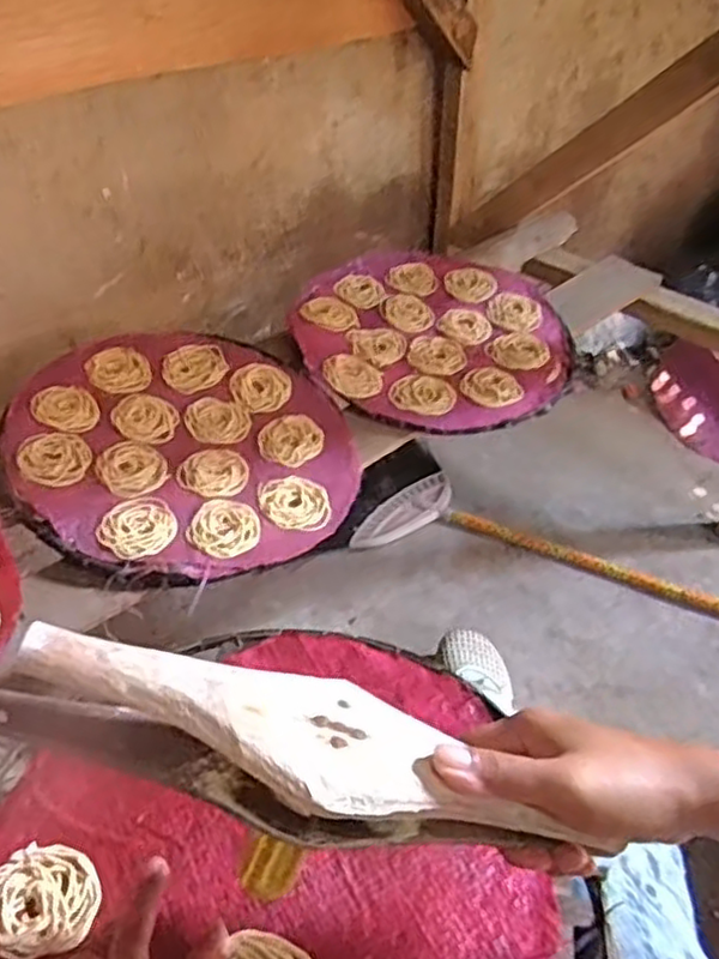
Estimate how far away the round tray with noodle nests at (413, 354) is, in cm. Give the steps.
Edges: (289, 314), (573, 373)
Real size ≈ 37.7 cm
Size in pixels = √((573 - 289)² + (373 - 314)²) = 290 px
Focal length ≈ 800 px
Depth = focal length × real size / size in pixels = 800 × 37.7 / 290 = 104.0 cm
